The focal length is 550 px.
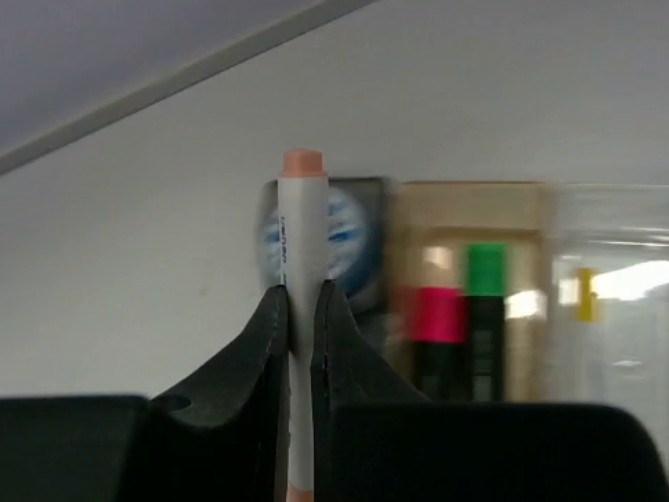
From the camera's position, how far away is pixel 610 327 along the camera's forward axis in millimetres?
296

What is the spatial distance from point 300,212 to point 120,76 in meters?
0.46

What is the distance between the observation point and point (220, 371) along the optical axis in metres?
0.09

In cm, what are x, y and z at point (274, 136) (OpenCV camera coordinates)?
(-4.7, -9.0, 42.7)

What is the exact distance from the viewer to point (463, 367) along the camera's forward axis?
1.016 ft

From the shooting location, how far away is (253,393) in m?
0.08

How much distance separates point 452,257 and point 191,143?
0.810 feet

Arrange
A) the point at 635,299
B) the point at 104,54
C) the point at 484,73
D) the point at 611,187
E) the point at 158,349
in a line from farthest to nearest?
1. the point at 104,54
2. the point at 158,349
3. the point at 484,73
4. the point at 611,187
5. the point at 635,299

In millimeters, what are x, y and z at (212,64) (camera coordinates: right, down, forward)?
(-111, -169, 485)

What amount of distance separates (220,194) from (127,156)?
11.7 centimetres

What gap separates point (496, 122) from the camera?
35.8 cm

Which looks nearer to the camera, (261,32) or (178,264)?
(178,264)

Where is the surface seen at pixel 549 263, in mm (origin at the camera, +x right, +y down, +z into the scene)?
(125, 7, 318)

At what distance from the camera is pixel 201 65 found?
0.49m

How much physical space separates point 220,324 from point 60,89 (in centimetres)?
30.2

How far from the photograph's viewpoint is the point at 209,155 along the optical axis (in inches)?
17.64

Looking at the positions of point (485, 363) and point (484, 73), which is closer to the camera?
point (485, 363)

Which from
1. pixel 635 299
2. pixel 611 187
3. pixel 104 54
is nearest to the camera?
pixel 635 299

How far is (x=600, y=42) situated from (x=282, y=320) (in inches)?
12.96

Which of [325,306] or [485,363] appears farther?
[485,363]

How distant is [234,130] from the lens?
17.52 inches

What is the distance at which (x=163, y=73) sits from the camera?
511mm

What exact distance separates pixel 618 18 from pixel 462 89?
0.348 ft
